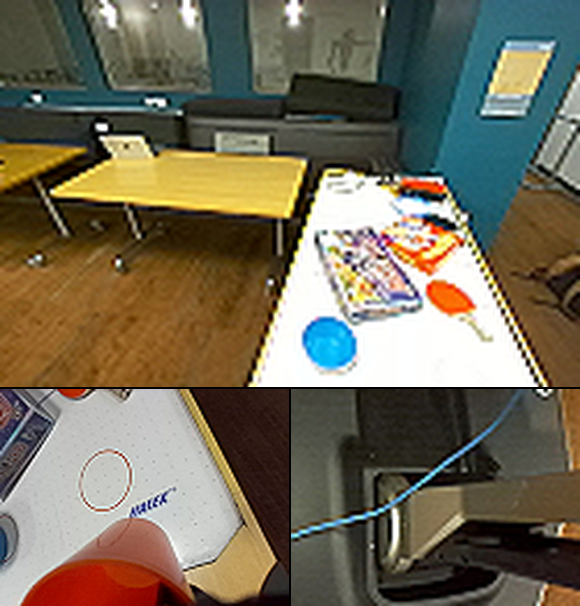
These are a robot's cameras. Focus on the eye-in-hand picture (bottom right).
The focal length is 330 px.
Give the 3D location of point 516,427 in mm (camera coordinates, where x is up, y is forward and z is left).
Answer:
(124, 588, -141)

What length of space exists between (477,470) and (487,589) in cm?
18.6

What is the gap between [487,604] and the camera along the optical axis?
52.1cm

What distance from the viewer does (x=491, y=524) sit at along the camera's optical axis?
1.015 ft

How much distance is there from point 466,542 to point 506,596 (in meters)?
0.26

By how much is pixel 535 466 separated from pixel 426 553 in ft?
1.09

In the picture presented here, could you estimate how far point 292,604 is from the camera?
38.4 cm

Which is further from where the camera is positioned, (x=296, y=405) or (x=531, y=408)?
(x=531, y=408)

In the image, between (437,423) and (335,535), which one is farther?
(437,423)

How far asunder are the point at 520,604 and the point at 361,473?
1.108ft

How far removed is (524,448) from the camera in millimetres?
591

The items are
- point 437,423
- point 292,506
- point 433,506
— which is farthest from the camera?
point 437,423

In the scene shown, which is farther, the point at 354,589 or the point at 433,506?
the point at 354,589

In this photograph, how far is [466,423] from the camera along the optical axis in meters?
0.54

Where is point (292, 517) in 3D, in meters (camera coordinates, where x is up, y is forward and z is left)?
(-0.025, 0.395, 0.177)

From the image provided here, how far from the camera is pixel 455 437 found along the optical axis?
0.55m

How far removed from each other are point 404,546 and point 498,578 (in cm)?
19.8

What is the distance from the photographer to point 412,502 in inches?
14.39

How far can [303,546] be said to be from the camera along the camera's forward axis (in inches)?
15.57

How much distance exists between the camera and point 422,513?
351 mm

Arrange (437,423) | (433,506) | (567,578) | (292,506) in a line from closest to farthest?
1. (567,578)
2. (433,506)
3. (292,506)
4. (437,423)

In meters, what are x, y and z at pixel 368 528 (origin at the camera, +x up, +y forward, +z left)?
(-0.039, 0.416, 0.086)

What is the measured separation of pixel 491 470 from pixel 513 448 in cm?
7.3
